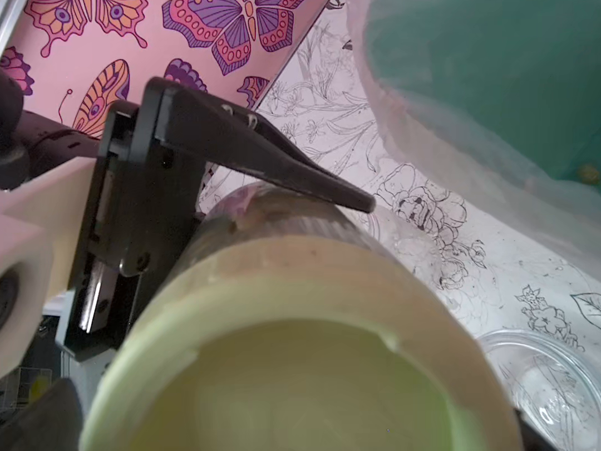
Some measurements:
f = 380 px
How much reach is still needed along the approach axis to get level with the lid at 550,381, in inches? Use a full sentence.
In the gripper's forward direction, the gap from the tips to the lid at 550,381 measures 5.3 in.
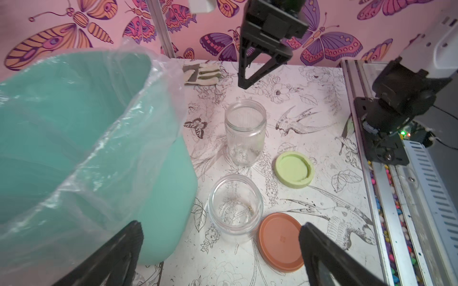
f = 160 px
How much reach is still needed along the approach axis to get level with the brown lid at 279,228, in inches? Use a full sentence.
In the gripper's forward direction, the gap from the tips to the brown lid at 279,228 measures 4.9 in.
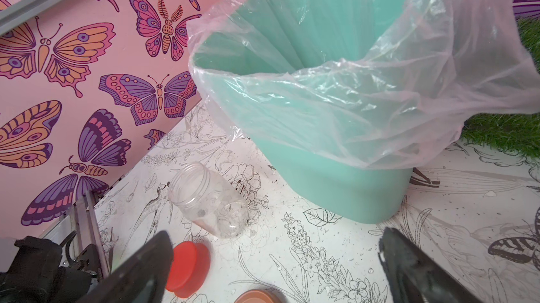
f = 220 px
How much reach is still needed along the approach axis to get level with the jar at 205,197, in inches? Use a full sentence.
In the gripper's forward direction, the gap from the tips to the jar at 205,197 measures 6.2 in.
